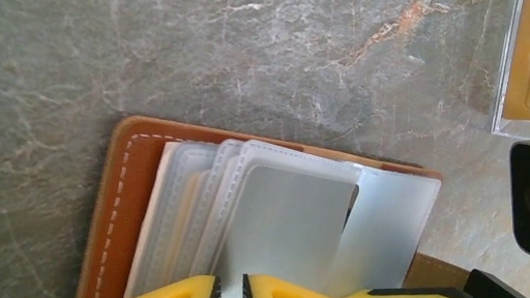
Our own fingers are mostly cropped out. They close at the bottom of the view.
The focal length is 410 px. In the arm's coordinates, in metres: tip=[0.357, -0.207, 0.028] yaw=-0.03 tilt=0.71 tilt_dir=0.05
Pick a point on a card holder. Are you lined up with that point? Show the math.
Card holder: pixel (107, 214)
Where the gripper would land if it went straight down: (219, 283)
Error right in the picture ~ -0.022 m
Error up in the picture ~ 0.023 m
Picture right, in the arm's axes = (cos(yaw), sin(yaw)) = (cos(-0.03), sin(-0.03)) = (1.000, -0.030)
Picture up, in the arm's axes = (-sin(yaw), cos(yaw)) = (0.030, 1.000)
Move = error right * picture right + error up * picture up = -0.022 * (1.000, -0.030) + 0.023 * (0.030, 1.000) = (-0.021, 0.024) m
New position = tip + move = (0.357, -0.207) + (-0.021, 0.024) = (0.336, -0.183) m
Length of the move = sqrt((-0.021)**2 + 0.024**2) = 0.032 m
Lined up (within 0.02 m)? 0.032 >= 0.02, so no
